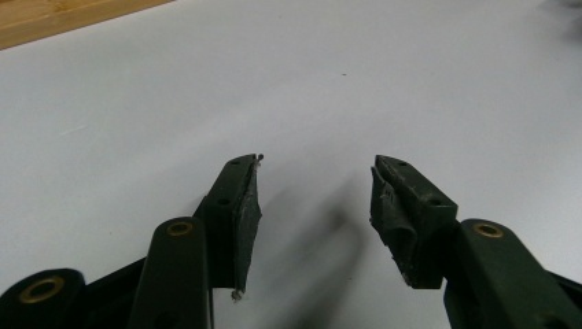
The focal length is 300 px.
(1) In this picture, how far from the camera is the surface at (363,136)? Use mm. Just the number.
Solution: 140
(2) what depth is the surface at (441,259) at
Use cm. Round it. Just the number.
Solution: 7
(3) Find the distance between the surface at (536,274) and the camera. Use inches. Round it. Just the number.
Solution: 2
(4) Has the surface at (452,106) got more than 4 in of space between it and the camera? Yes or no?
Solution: Yes.
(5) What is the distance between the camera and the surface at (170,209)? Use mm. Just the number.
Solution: 112
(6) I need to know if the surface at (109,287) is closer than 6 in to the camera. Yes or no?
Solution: Yes.
